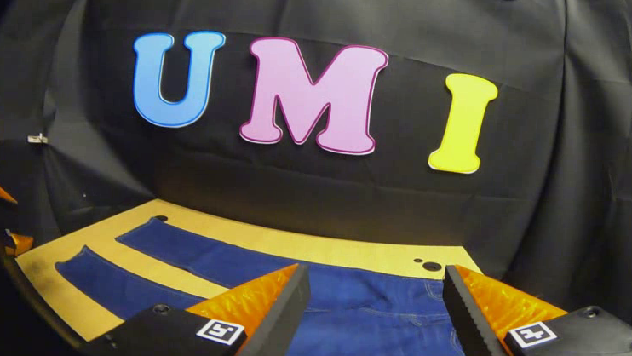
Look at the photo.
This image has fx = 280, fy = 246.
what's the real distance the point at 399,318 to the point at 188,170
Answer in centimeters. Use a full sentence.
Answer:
The point at 188,170 lies at a distance from the point at 399,318 of about 69.2 cm.
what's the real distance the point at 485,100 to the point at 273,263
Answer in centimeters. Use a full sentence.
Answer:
The point at 273,263 lies at a distance from the point at 485,100 of about 73.0 cm.
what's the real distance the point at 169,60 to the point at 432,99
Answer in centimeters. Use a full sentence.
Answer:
The point at 432,99 lies at a distance from the point at 169,60 of about 74.1 cm.
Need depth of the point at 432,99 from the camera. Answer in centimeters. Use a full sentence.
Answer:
Looking through the camera, the point at 432,99 is about 61.5 cm away.
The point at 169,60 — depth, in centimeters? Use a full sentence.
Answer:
The photo places the point at 169,60 at a depth of 63.0 cm.
